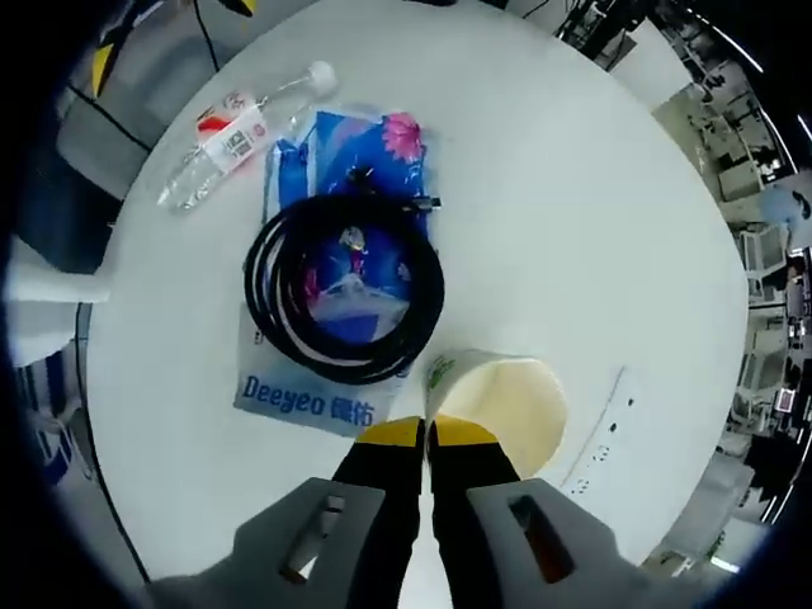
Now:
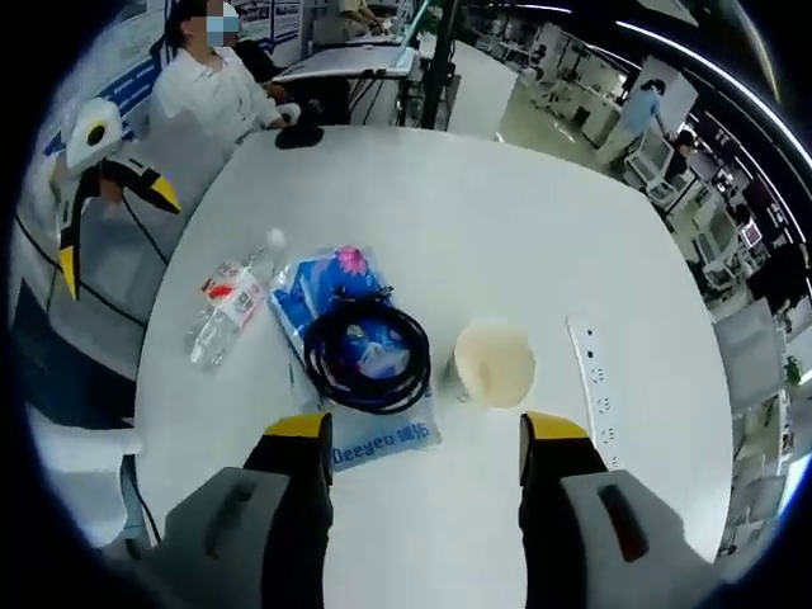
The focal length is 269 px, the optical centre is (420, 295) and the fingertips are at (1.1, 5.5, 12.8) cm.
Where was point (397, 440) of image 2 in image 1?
[327, 413]
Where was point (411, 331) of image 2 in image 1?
[429, 279]
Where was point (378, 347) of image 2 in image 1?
[360, 283]
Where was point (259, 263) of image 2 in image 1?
[284, 99]
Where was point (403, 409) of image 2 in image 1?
[359, 380]
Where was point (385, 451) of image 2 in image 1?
[305, 418]
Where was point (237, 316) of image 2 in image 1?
[223, 160]
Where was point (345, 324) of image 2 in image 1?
[344, 223]
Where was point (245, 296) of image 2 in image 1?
[240, 136]
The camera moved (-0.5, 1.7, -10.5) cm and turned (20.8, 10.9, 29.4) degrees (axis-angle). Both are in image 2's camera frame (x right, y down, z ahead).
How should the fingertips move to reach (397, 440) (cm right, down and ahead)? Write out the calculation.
Match in image 1: (327, 413)
Lens distortion: large, but it mostly cancels out here
Without the rotation = (327, 413) rotated by (-20.8, -10.9, -29.4) degrees = (359, 638)
Shift in y = 638 − 440 = 198 px
Pixels from centre = 638 − 295 = 343 px
Depth = (focal length × move down − pixels from centre × move ahead) ÷ shift = (269 × 1.7 − 343 × (-10.5)) ÷ 198 = (457.3 − (-3601.5)) ÷ 198 = 4058.8 ÷ 198 = 20.5 cm
Right of the camera ≈ -2.0 cm
Down from the camera ≈ 12.4 cm
Offset = (right, down, depth) − fingertips = (-2.0, 12.4, 20.5) − (1.1, 5.5, 12.8) = (-3.1, 6.9, 7.7) cm
Would the fingertips close on that exact spot? no
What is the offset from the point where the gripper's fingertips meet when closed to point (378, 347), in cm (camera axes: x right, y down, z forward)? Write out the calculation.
Match in image 1: (360, 283)
Lens distortion: small
Without the rotation = (360, 283) rotated by (-20.8, -10.9, -29.4) degrees = (327, 433)
Shift in y = 433 − 347 = 86 px
Pixels from centre = 433 − 295 = 138 px
Depth = (focal length × move down − pixels from centre × move ahead) ÷ shift = (269 × 1.7 − 138 × (-10.5)) ÷ 86 = (457.3 − (-1449)) ÷ 86 = 1906.3 ÷ 86 = 22.2 cm
Right of the camera = (x − centre x) × depth ÷ focal length = (378 − 420) × 22.2 ÷ 269 = -3.5 cm
Down from the camera = (y − centre y) × depth ÷ focal length = (347 − 295) × 22.2 ÷ 269 = 4.3 cm
Offset = (right, down, depth) − fingertips = (-3.5, 4.3, 22.2) − (1.1, 5.5, 12.8) = (-4.6, -1.2, 9.4) cm
Would the fingertips close on that exact spot? no
